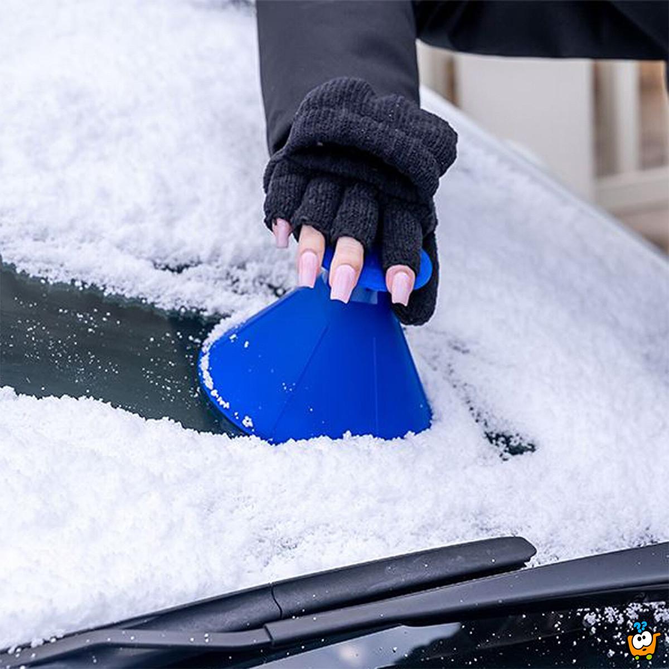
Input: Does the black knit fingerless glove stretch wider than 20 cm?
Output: no
